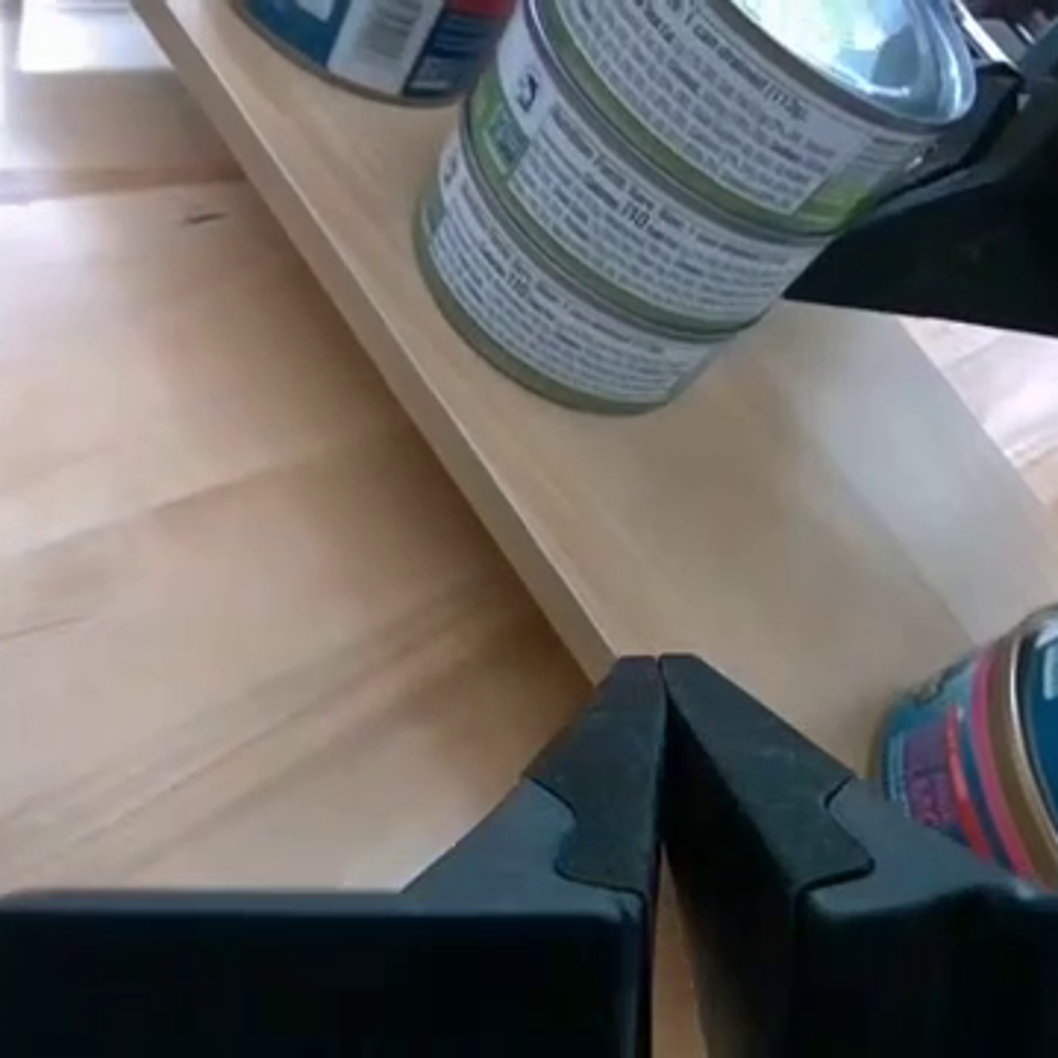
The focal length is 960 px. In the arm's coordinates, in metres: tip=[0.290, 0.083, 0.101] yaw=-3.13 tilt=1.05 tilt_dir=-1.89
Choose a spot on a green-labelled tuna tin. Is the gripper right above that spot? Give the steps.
Green-labelled tuna tin: at (680, 263)
Going straight down, the gripper lands at: (353, 916)
Gap right in the picture: about 0.024 m
Gap up in the picture: about 0.114 m
Picture right, in the arm's axes = (cos(yaw), sin(yaw)) = (cos(-3.13), sin(-3.13)) = (-1.000, -0.012)
Picture up, in the arm's axes = (-sin(yaw), cos(yaw)) = (0.012, -1.000)
Move = gap right * picture right + gap up * picture up = 0.024 * (-1.000, -0.012) + 0.114 * (0.012, -1.000) = (-0.023, -0.114) m
New position = tip + move = (0.290, 0.083) + (-0.023, -0.114) = (0.267, -0.031) m
Length of the move = sqrt((-0.023)^2 + (-0.114)^2) = 0.116 m
Lined up (within 0.02 m)? 0.116 >= 0.02, so no
